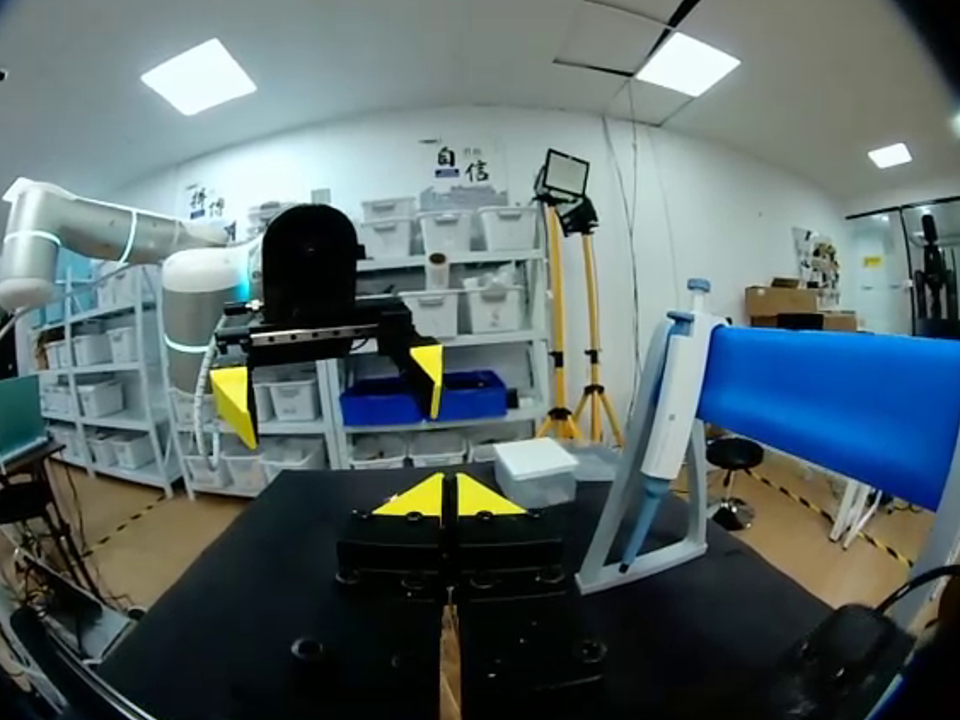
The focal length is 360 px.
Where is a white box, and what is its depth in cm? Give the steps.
Pixel: (447, 231)
Edge pixels: (423, 233), (469, 233)
Size in the image = 469 − 423 = 46 px
True size ≈ 24.1 cm
Depth = focal length × true size / size in the image = 360 × 24.1 / 46 = 188.6 cm
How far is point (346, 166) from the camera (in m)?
2.22
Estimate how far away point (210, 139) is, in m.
1.96
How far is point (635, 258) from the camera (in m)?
2.37
